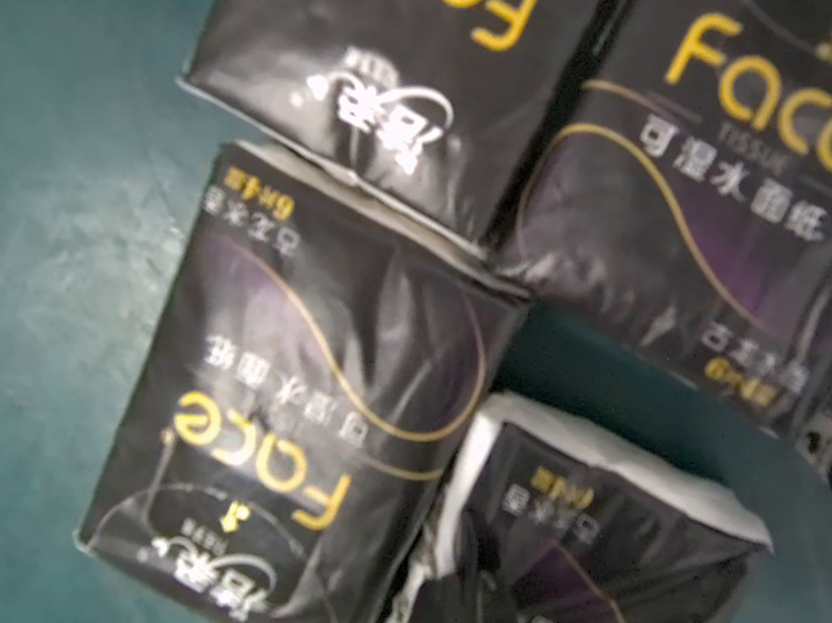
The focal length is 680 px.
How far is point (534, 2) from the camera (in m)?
0.09
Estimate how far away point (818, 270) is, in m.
0.09
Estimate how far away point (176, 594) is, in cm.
9.9
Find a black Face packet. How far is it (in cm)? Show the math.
Location: (328, 344)
Edge pixels: (193, 609), (383, 211)
Apparent size = sqrt((383 - 193)^2 + (609 - 211)^2) = 441 px
True size ≈ 6.1 cm
Distance from the camera = focal length * true size / apparent size = 680 * 6.1 / 441 = 9.4 cm
